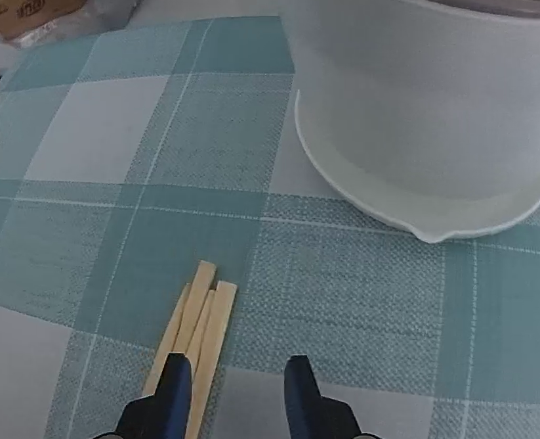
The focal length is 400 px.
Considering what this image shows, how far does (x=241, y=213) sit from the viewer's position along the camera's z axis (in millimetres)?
155

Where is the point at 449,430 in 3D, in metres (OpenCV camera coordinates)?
(0.058, 0.064, 0.106)

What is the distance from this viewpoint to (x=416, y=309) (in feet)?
0.417

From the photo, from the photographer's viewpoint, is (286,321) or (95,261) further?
(95,261)

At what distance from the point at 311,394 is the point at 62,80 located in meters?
0.231

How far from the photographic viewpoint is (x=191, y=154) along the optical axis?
17.3 cm

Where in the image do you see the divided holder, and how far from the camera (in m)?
[437,102], 0.089 m

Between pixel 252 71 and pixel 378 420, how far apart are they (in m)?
0.164

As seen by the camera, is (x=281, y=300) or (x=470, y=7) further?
(x=281, y=300)

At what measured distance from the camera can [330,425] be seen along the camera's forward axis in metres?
0.081

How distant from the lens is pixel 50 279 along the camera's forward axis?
155mm

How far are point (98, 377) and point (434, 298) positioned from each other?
0.124m

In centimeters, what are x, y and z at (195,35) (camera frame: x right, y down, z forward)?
(-4.1, -10.8, 21.6)

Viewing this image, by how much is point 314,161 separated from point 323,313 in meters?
0.054

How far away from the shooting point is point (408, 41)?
0.077m

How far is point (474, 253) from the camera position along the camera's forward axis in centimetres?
13.2

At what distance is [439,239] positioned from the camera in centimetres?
12.9

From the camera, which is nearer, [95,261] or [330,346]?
[330,346]
